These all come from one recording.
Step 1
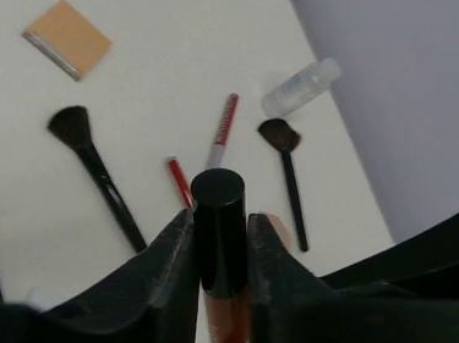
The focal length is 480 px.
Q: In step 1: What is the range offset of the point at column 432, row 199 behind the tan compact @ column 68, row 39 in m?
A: 0.285
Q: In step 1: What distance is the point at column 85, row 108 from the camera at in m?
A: 0.451
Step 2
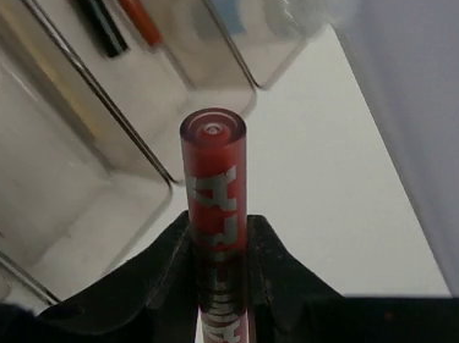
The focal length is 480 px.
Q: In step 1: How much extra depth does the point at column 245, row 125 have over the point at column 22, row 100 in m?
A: 0.193
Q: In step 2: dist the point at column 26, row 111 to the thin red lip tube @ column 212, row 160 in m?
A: 0.187
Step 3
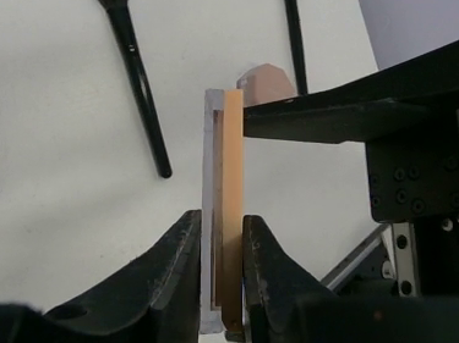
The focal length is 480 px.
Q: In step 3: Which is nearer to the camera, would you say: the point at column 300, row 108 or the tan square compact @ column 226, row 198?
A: tan square compact @ column 226, row 198
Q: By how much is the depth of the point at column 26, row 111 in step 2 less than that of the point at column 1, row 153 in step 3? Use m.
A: 0.076
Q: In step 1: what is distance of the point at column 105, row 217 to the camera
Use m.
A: 0.438
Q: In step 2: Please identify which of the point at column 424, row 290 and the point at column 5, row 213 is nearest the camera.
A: point at column 5, row 213
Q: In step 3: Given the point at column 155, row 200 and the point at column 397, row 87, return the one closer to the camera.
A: point at column 397, row 87
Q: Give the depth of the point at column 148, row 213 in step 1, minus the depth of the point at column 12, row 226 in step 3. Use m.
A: 0.143
